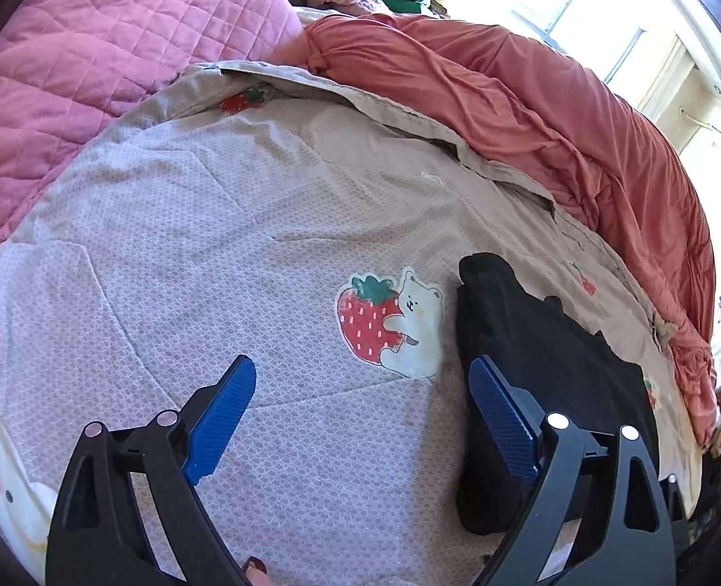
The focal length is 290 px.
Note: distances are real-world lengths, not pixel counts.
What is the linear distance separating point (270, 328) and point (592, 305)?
0.461 metres

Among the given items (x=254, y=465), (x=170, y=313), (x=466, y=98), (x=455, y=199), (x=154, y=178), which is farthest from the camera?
(x=466, y=98)

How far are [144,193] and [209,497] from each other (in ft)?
0.698

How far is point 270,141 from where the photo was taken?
10.08 inches

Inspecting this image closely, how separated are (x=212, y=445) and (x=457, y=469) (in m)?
0.153

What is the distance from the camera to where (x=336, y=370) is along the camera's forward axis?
0.564ft

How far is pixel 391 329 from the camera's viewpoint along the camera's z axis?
20.4 centimetres

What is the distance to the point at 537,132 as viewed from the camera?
1.390 ft

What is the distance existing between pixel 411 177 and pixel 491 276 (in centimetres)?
16.2

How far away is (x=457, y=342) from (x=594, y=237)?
1.700ft

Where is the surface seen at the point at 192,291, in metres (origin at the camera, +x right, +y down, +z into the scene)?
(-0.103, 0.000, 0.158)

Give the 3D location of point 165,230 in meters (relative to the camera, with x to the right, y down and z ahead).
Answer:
(-0.136, -0.043, 0.168)

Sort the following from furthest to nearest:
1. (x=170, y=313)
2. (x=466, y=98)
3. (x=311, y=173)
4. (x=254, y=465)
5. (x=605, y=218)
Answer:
(x=605, y=218)
(x=466, y=98)
(x=311, y=173)
(x=170, y=313)
(x=254, y=465)

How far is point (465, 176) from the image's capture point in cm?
39.2

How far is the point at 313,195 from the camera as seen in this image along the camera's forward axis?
241 mm

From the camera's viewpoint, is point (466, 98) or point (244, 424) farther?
point (466, 98)

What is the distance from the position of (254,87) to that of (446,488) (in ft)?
1.430

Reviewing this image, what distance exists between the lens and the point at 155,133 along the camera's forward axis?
0.661 ft

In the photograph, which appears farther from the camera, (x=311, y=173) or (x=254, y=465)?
(x=311, y=173)

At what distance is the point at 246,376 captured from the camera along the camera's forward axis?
10.6 cm

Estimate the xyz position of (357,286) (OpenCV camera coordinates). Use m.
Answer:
(-0.002, -0.005, 0.213)

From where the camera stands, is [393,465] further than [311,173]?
No

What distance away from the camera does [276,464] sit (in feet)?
0.409
